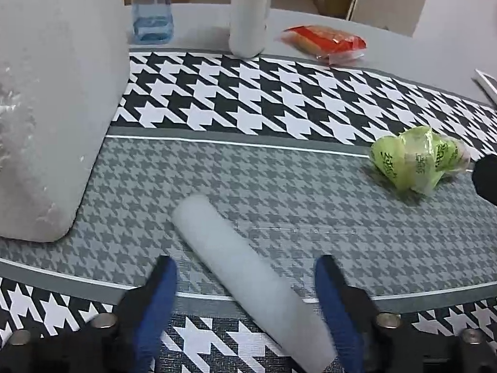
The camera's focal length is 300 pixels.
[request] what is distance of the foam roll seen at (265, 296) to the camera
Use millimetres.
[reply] It's 127 millimetres away.
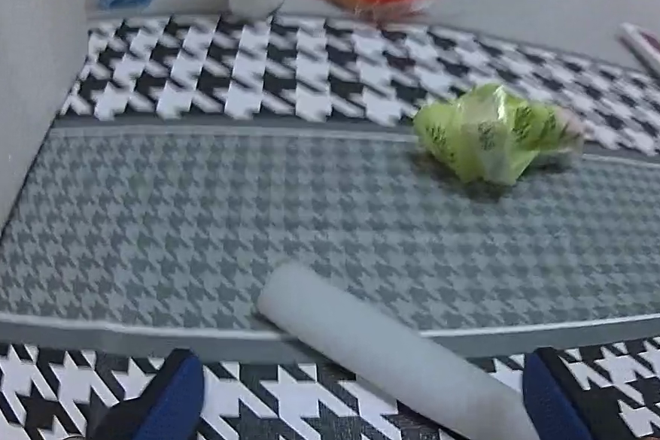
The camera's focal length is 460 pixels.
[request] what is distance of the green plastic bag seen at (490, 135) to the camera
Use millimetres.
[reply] It's 185 millimetres away.
